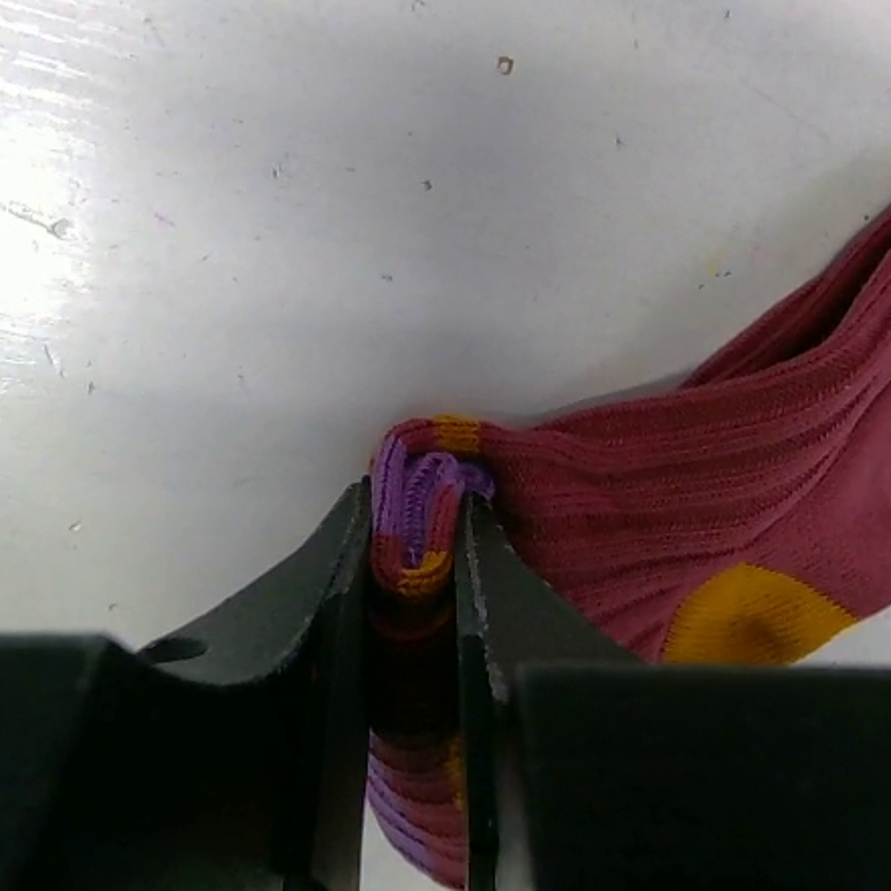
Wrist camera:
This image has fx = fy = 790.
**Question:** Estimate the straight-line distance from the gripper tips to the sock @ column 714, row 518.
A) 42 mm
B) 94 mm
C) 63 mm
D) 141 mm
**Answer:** C

